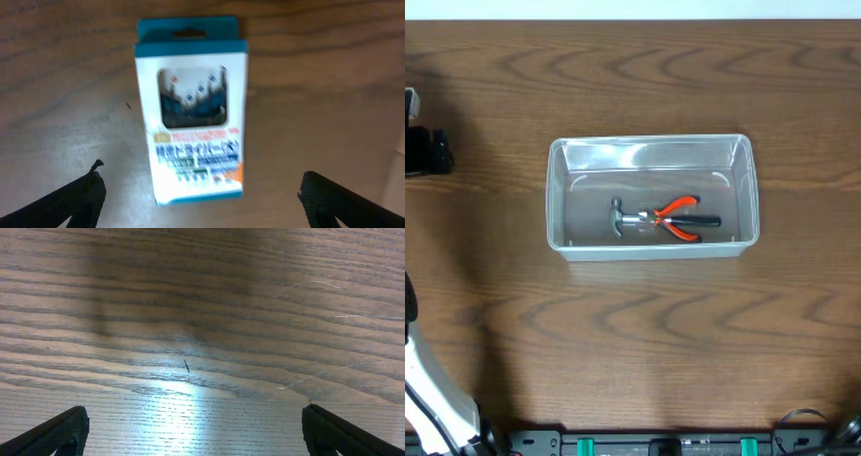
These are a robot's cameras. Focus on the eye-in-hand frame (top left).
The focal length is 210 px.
Query: Check which of the point at <37, 9> and the point at <265, 135> is farther from the camera.
Result: The point at <265, 135>.
Query: Range to the small blue-and-white box seen at <193, 107>?
Result: 154 mm.
Query: What's the camera's distance to the point at <43, 185>?
Result: 178 mm.
